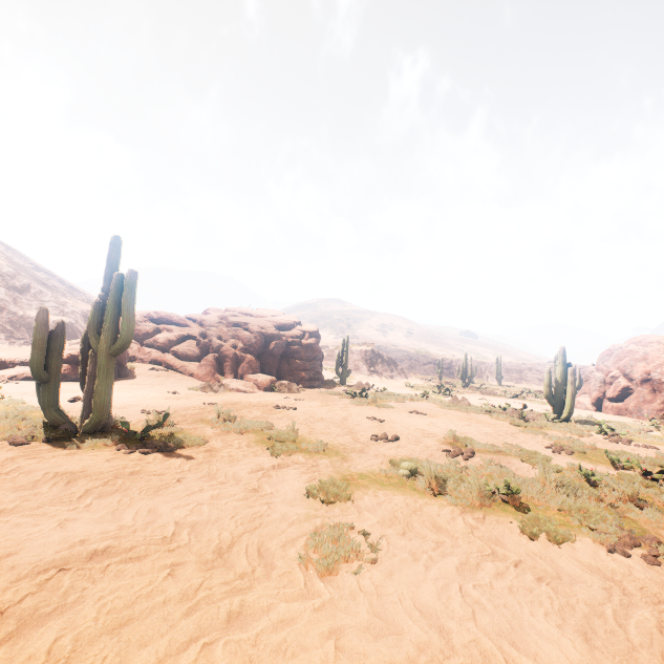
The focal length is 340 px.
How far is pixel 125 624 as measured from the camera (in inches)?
84.0

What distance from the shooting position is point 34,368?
5.78m

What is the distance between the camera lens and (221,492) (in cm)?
419

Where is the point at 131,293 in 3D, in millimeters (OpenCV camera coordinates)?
(-3627, -687, 6068)

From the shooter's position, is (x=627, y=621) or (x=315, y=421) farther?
(x=315, y=421)

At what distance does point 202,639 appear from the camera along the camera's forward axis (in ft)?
6.65

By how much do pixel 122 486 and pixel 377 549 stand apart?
3210 millimetres

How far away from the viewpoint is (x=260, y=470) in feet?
17.0

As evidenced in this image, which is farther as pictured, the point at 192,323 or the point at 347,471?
the point at 192,323

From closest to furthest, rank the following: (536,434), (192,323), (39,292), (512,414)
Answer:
1. (536,434)
2. (512,414)
3. (192,323)
4. (39,292)

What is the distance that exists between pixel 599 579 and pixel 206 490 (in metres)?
4.19

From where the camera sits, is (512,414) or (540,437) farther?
(512,414)

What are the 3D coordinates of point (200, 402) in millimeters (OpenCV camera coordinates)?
(-4190, 2272, 10709)

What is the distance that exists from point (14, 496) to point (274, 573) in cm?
311

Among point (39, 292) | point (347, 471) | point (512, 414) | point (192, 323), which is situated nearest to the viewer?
point (347, 471)

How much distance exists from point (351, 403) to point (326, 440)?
6018 mm

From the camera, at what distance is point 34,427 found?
610 cm

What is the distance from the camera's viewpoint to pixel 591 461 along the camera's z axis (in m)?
7.54

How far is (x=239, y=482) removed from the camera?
4.66 metres

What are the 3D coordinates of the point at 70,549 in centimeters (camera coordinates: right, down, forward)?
(-222, 185, 284)

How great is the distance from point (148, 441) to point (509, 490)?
19.6 ft

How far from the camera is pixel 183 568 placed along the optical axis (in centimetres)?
273

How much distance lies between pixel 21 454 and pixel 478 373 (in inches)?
2479
